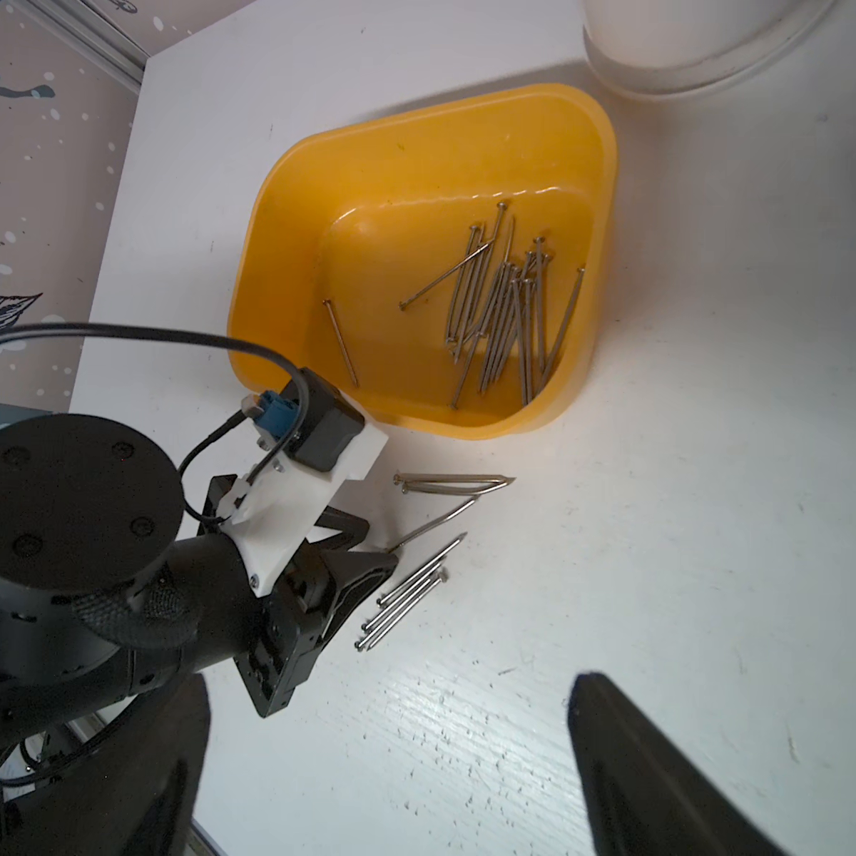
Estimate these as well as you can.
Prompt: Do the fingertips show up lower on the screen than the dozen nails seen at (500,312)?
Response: Yes

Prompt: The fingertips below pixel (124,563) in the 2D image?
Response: Yes

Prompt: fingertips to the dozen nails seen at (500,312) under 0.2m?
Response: No

